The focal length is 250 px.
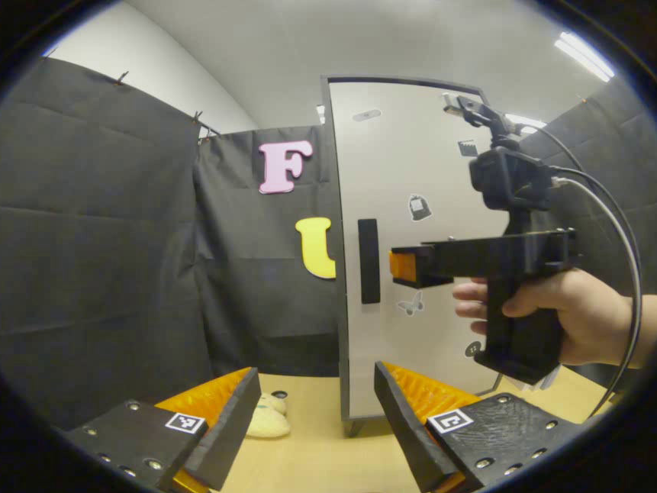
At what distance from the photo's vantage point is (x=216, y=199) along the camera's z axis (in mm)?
1173

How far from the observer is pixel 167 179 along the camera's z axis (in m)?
0.974

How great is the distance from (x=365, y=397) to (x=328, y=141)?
62.3cm

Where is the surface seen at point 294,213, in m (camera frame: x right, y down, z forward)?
(-0.175, -0.197, 1.256)

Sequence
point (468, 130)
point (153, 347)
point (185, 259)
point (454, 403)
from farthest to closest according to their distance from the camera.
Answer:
point (185, 259)
point (153, 347)
point (468, 130)
point (454, 403)

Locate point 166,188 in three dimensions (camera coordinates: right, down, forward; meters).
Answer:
(-0.786, -0.317, 0.971)

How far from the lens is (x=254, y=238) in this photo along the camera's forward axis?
1181mm

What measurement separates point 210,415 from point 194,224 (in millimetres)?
1273

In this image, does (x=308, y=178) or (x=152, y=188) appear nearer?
(x=152, y=188)

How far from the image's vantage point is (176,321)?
2.990ft

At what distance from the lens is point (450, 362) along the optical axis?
1.426 ft

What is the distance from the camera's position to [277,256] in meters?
1.182

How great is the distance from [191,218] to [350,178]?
1.034 m

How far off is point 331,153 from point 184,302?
1013 millimetres

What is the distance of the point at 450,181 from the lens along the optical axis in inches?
16.93

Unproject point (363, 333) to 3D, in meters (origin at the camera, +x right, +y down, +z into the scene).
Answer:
(0.068, 0.188, 0.437)

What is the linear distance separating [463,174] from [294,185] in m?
1.010

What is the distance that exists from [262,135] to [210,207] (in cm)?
63.0

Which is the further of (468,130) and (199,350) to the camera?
(199,350)

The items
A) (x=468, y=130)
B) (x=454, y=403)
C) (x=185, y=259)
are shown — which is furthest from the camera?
(x=185, y=259)

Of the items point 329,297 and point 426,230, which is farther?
point 329,297

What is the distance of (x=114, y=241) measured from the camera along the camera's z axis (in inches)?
26.26

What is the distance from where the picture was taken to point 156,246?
0.885 m
